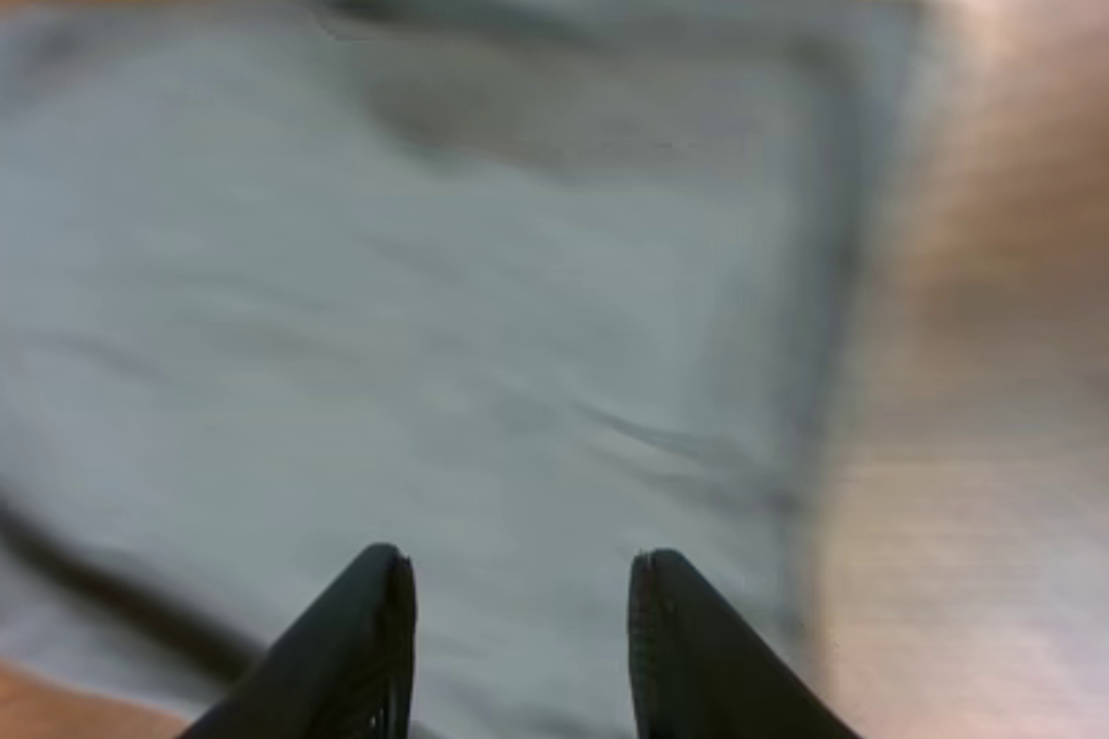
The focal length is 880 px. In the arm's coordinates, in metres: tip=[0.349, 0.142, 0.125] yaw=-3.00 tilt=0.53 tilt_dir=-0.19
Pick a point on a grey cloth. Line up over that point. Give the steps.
Grey cloth: at (319, 265)
Going straight down, the gripper lands at: (792, 294)
Gap right in the picture: about -0.148 m
Gap up in the picture: about -0.013 m, after correcting for the viewing angle (in raw pixels, the point is above the landing spot)
Picture right, in the arm's axes = (cos(yaw), sin(yaw)) = (cos(-3.00), sin(-3.00)) = (-0.990, -0.141)
Picture up, in the arm's axes = (-sin(yaw), cos(yaw)) = (0.141, -0.990)
Move = gap right * picture right + gap up * picture up = -0.148 * (-0.990, -0.141) + (-0.013) * (0.141, -0.990) = (0.145, 0.034) m
New position = tip + move = (0.349, 0.142) + (0.145, 0.034) = (0.494, 0.176) m
Distance to move = sqrt(0.145^2 + 0.034^2) = 0.149 m
Lined up before moving (within 0.02 m)? 0.149 >= 0.02, so no
